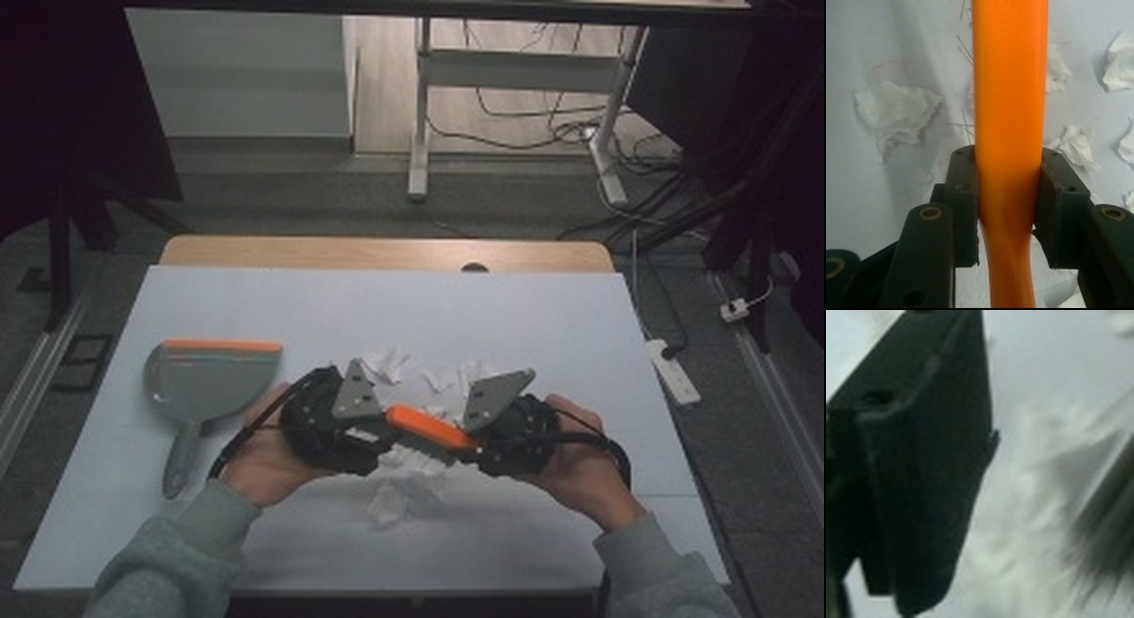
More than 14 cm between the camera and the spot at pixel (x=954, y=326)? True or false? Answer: False.
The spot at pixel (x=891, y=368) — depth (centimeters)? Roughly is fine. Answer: 9 cm.
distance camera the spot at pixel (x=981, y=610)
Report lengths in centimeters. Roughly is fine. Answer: 24 cm.
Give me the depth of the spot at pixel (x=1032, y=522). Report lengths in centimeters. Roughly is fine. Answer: 22 cm.
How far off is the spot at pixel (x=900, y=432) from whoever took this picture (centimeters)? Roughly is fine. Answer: 8 cm.
